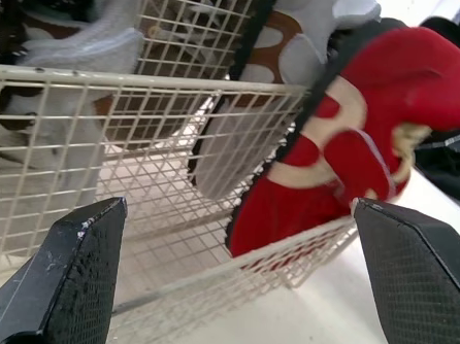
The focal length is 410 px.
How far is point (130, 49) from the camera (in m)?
0.14
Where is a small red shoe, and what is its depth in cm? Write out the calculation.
Pixel: (398, 83)
Opposite edges: (228, 235), (456, 48)
Apparent size = √((456 − 228)² + (235 − 48)²) = 295 px
Real size ≈ 16.2 cm
Distance = focal length × real size / apparent size = 410 × 16.2 / 295 = 22.5 cm
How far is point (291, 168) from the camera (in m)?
0.24
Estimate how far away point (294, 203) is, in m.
0.25
